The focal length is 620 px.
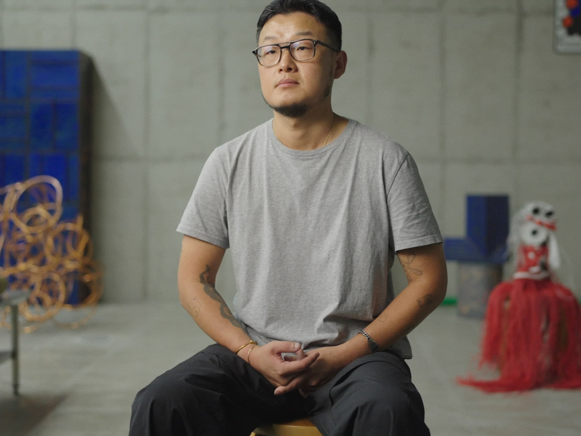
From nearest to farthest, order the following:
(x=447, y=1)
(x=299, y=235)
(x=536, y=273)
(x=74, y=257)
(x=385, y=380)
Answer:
1. (x=385, y=380)
2. (x=299, y=235)
3. (x=536, y=273)
4. (x=74, y=257)
5. (x=447, y=1)

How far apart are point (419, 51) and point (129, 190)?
9.29 ft

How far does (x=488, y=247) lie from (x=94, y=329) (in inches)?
117

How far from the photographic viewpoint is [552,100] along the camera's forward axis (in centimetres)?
543

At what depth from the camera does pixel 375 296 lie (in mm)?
1504

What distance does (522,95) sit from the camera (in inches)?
214

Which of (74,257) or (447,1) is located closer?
(74,257)

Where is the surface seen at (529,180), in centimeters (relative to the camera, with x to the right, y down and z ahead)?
(210, -33, 543)

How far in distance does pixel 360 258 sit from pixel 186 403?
519 mm

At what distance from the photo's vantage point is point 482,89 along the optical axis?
543 centimetres

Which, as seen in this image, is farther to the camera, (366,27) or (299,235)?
(366,27)

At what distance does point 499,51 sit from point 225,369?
4.81m

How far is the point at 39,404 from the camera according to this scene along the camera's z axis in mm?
2765

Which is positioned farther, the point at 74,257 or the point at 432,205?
the point at 432,205

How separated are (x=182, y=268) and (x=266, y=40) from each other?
2.04ft

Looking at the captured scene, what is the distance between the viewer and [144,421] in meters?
1.28

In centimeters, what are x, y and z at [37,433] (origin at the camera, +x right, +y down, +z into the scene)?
(-99, 84, 241)

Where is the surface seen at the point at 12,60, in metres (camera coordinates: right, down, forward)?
(-2.32, -1.31, 5.15)

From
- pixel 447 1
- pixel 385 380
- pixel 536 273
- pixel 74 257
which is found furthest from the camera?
pixel 447 1

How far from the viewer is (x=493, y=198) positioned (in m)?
4.80

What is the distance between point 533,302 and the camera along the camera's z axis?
121 inches

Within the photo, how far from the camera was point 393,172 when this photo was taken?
151cm

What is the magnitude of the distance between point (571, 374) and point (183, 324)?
2.60 meters
